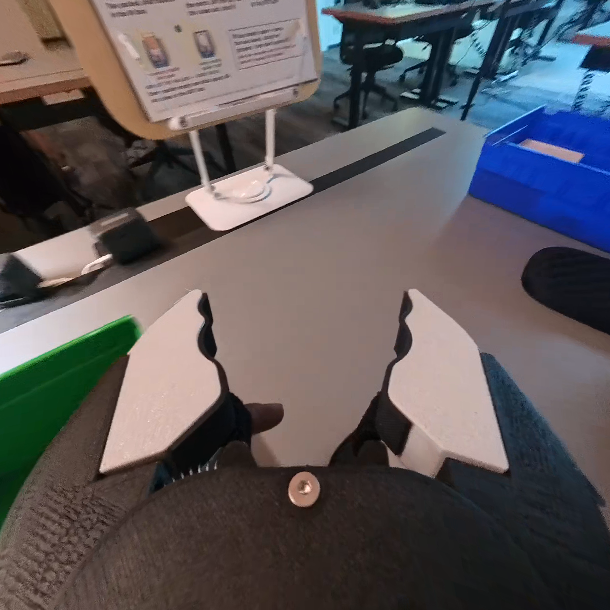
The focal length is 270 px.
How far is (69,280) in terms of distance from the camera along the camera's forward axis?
40.5cm

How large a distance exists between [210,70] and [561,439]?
60.6 cm

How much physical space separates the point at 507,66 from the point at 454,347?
198.64 inches

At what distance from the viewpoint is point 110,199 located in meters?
1.937

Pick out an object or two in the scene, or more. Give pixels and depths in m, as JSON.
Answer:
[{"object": "bare grey table", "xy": [316, 251], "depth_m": 0.437}, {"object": "blue bin", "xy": [555, 196], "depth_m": 0.413}, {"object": "white sign stand", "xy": [251, 192], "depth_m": 0.536}]

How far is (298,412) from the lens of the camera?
0.282m

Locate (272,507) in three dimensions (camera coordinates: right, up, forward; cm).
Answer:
(-0.6, -3.6, 4.7)

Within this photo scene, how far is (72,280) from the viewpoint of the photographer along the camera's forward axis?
41.7cm

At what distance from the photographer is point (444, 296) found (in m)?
0.369

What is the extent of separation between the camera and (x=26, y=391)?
0.224 metres

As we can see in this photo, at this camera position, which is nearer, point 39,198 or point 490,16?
point 39,198

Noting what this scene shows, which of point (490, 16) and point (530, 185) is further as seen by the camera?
point (490, 16)

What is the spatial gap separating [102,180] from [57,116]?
104.5 cm

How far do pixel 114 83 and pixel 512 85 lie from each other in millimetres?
4425

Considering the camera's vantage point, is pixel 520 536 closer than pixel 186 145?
Yes

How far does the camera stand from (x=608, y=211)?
0.374 m

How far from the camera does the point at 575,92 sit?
2.815 m

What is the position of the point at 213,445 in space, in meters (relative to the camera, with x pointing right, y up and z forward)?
(-0.024, -0.038, 0.070)
